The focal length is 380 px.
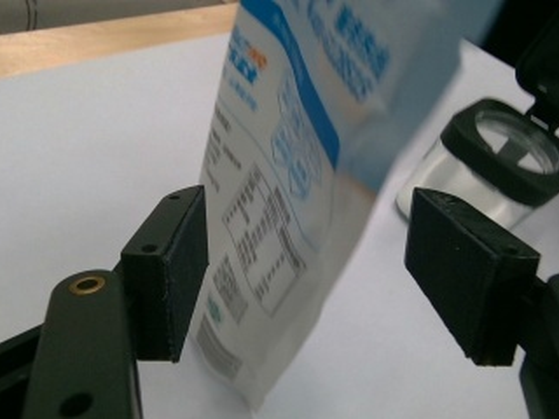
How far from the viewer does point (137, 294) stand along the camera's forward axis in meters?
0.072

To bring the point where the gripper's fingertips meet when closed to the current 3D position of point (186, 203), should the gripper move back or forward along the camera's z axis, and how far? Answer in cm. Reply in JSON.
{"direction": "back", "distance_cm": 2.0}

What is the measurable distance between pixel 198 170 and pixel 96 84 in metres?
0.119

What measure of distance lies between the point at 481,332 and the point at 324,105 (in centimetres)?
6.1

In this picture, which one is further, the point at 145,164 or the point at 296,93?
the point at 145,164

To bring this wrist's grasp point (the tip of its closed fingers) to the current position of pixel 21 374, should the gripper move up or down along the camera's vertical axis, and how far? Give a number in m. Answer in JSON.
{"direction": "down", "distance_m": 0.022}

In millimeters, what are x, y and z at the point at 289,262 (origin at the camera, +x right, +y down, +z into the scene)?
(3, 15, 108)

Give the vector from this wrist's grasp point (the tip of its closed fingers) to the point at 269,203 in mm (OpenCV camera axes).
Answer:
(-10, -8, 1)

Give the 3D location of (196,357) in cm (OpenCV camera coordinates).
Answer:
(-4.0, 7.1, 18.0)

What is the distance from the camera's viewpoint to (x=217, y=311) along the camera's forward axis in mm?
147

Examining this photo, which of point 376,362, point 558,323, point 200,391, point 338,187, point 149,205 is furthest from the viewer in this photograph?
point 149,205

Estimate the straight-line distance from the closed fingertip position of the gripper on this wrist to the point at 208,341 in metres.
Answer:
0.080

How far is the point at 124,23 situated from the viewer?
403 millimetres

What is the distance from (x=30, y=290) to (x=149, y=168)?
0.342 feet

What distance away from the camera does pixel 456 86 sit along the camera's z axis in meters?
0.458

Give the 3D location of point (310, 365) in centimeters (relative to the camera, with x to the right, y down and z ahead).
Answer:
(1.5, 8.0, 19.3)

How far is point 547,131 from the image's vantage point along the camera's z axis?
9.92 inches

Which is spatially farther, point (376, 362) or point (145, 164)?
point (145, 164)

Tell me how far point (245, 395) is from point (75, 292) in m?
0.124

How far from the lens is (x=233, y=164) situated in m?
0.127

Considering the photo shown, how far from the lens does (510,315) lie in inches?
3.00

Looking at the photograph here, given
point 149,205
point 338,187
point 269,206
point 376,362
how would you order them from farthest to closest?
point 149,205 > point 376,362 > point 269,206 > point 338,187

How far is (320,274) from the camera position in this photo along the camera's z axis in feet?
0.329

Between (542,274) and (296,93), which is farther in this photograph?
(542,274)

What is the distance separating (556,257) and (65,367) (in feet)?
1.164

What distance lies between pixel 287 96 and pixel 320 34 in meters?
0.019

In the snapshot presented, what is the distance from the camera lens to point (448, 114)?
41.1 centimetres
